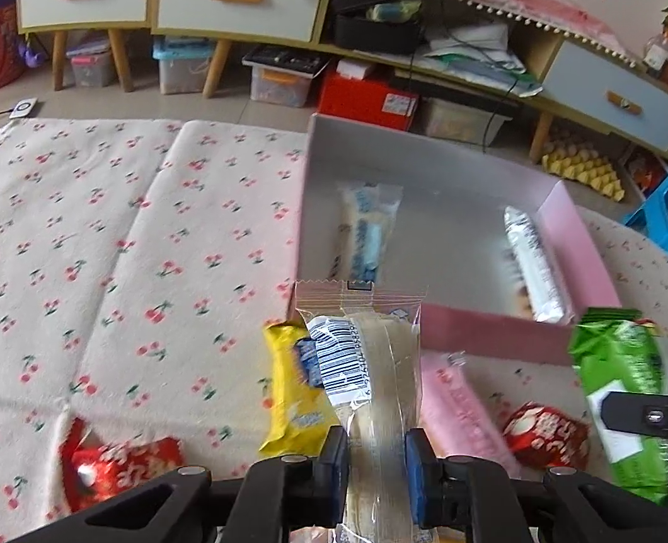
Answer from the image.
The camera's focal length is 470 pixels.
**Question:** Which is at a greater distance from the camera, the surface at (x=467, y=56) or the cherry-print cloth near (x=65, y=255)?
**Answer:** the surface at (x=467, y=56)

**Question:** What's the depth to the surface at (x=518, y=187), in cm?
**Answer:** 43.4 centimeters

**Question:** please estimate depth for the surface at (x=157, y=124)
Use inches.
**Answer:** 16.5 inches

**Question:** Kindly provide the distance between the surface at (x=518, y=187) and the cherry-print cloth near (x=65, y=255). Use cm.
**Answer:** 40.2 centimeters

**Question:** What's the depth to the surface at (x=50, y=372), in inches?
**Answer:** 9.4 inches

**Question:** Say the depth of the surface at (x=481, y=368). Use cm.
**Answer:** 30.4 centimeters

